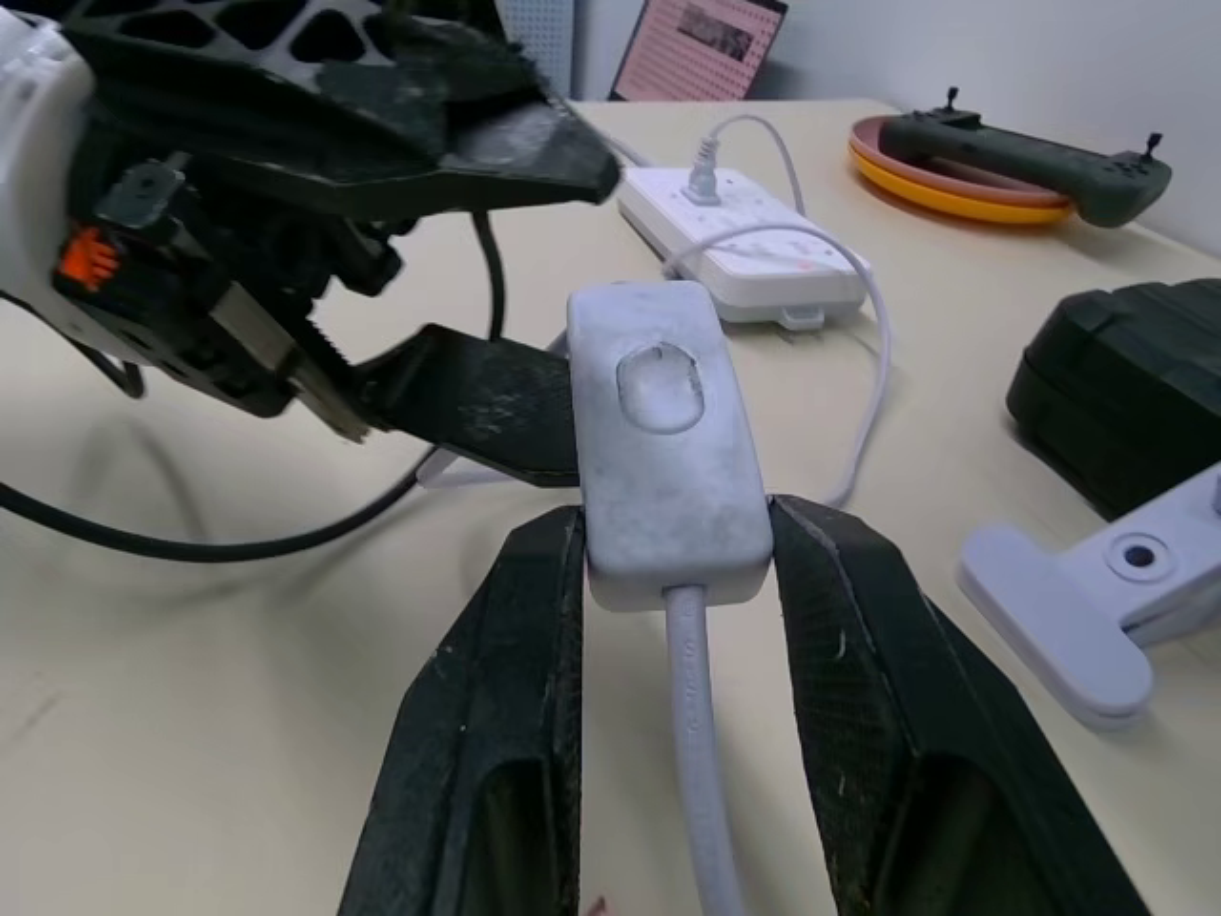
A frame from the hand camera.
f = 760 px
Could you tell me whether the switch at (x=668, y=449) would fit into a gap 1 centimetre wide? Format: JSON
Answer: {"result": false}
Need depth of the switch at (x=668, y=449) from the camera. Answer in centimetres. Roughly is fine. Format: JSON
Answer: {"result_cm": 10}
